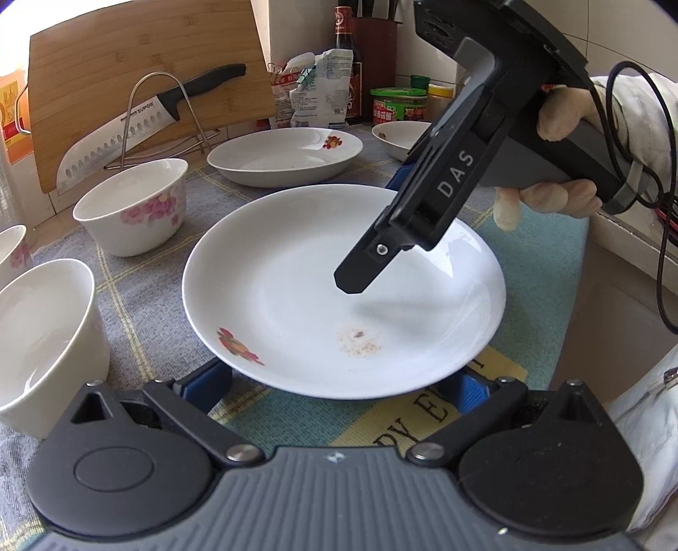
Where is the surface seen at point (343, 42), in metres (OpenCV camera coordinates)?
(0.013, -0.438, 0.448)

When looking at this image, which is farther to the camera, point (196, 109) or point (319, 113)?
point (319, 113)

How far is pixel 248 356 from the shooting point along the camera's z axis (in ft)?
0.444

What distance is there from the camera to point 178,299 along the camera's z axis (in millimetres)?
191

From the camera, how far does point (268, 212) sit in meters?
0.224

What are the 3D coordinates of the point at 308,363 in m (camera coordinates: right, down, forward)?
(-0.013, 0.038, 0.148)

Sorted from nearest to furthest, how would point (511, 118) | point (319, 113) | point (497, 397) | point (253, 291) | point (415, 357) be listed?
point (497, 397)
point (511, 118)
point (415, 357)
point (253, 291)
point (319, 113)

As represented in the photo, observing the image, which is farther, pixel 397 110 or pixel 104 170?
pixel 397 110

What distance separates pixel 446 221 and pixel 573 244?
0.240m

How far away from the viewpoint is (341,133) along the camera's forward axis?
38.1 cm

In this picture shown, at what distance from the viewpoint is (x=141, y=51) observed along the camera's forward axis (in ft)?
0.903

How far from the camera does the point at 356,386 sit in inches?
4.99

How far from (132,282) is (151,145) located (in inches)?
9.08

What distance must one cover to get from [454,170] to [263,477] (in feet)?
0.392

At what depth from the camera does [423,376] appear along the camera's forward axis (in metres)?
0.120

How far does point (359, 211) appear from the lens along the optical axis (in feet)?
0.783

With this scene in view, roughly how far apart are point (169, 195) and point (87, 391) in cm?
17.5

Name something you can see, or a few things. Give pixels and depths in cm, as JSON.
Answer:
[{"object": "wooden chopping board", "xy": [148, 63], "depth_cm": 28.8}, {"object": "knife", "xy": [140, 123], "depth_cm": 30.3}]
